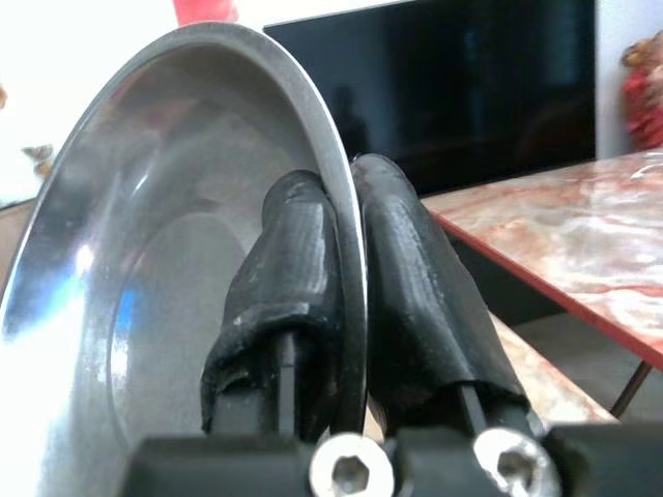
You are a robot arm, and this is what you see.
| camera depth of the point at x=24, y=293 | 18 centimetres |
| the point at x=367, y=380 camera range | 7 centimetres |
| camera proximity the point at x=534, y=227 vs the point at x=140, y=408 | The point at x=140, y=408 |
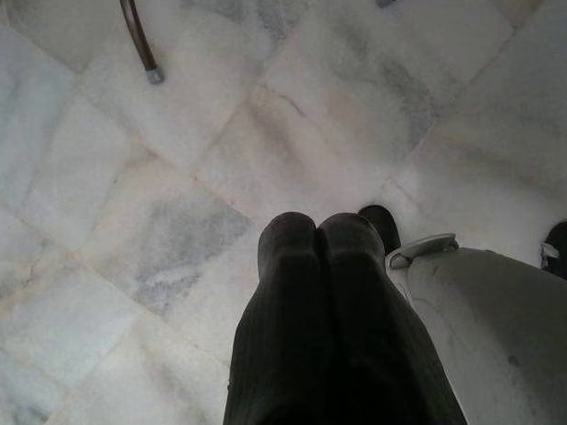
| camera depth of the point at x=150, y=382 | 68 centimetres |
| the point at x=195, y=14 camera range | 62 centimetres |
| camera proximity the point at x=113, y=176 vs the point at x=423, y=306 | The point at x=423, y=306 |
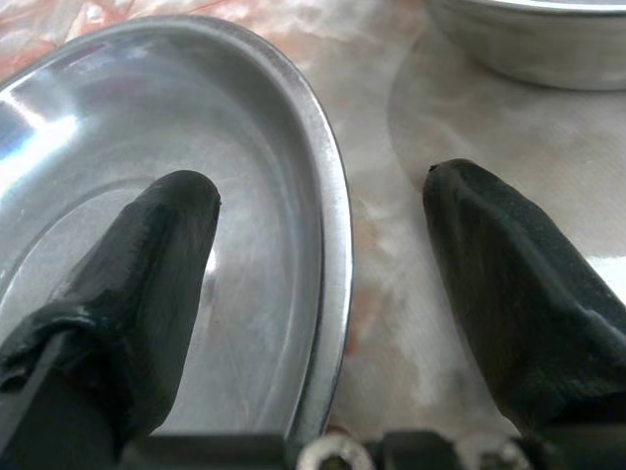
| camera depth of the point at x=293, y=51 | 15 centimetres |
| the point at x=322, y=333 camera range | 7 centimetres |
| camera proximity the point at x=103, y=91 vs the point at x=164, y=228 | The point at x=164, y=228 |
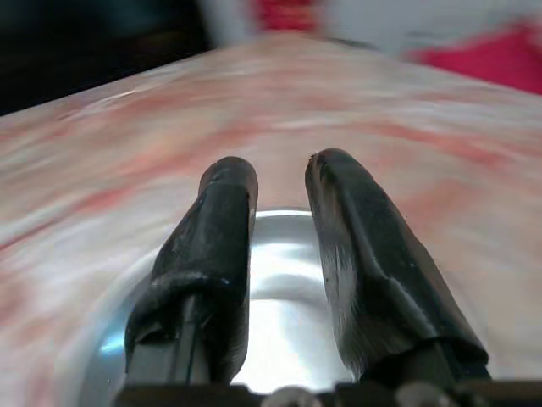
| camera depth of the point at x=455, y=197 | 23 centimetres |
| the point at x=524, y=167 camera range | 25 centimetres |
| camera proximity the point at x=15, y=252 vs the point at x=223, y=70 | The point at x=15, y=252 |
